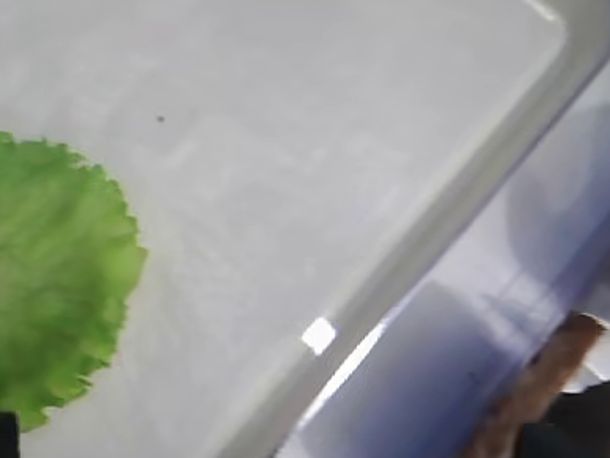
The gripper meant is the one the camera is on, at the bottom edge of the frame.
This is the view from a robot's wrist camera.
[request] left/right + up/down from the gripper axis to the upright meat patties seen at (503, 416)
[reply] Move the gripper 70 millimetres to the right and 50 millimetres down.
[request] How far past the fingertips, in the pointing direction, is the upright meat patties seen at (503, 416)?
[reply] 98 millimetres from the fingertips.
